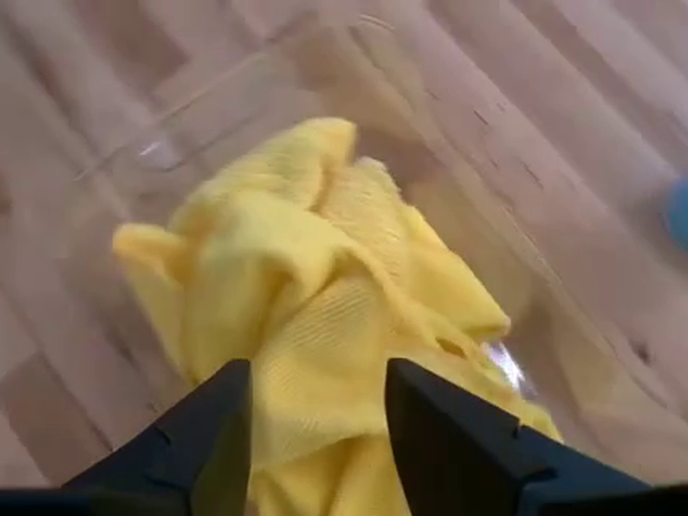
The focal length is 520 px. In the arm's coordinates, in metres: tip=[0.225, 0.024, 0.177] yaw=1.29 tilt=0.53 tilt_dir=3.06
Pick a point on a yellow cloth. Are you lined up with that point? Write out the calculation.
Yellow cloth: at (302, 276)
Where the gripper would land: (332, 378)
Gap right in the picture ≈ -0.010 m
Gap up in the picture ≈ 0.036 m
Picture right, in the arm's axes = (cos(yaw), sin(yaw)) = (cos(1.29), sin(1.29)) = (0.277, 0.961)
Picture up, in the arm's axes = (-sin(yaw), cos(yaw)) = (-0.961, 0.277)
Move = gap right × picture right + gap up × picture up = -0.010 × (0.277, 0.961) + 0.036 × (-0.961, 0.277) = (-0.037, 0.000) m
New position = tip + move = (0.225, 0.024) + (-0.037, 0.000) = (0.188, 0.024) m
Distance to move = √((-0.037)² + 0.000²) = 0.037 m
Lined up (within 0.02 m)? 0.037 ≥ 0.02, so no
